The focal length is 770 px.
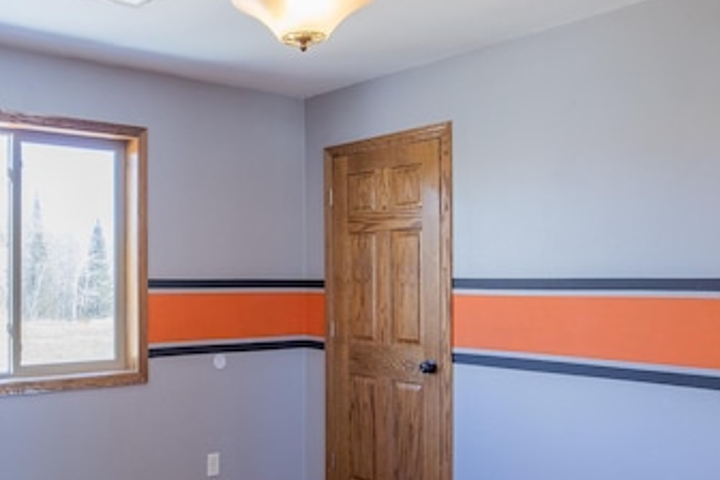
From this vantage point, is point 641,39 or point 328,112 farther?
point 328,112

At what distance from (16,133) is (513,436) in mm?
2653

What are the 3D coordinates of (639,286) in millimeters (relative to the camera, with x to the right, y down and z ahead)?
(1056, 183, 3153)

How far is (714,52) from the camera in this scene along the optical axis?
3013mm

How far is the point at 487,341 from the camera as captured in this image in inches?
143

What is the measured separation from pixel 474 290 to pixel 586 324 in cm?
56

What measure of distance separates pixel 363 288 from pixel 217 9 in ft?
5.74

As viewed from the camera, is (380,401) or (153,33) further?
(380,401)

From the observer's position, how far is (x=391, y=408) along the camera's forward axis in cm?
403

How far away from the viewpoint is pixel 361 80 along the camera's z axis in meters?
4.20

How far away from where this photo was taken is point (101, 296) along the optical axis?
377 centimetres

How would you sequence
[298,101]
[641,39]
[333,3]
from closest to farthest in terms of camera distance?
[333,3] → [641,39] → [298,101]

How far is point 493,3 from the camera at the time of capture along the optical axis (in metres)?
3.11

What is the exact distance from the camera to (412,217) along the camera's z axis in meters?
3.96

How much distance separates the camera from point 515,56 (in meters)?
3.59

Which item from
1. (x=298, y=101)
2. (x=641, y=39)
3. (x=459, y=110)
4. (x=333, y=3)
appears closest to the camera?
(x=333, y=3)

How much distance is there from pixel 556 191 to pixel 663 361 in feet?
2.65

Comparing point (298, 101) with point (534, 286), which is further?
point (298, 101)

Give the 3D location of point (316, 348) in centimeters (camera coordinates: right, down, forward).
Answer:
(-26, 63, 445)

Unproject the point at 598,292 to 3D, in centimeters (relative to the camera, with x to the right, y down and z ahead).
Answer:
(94, 22, 327)

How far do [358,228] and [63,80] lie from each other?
1.70m

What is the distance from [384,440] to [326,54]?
1966mm

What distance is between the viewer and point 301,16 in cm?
197
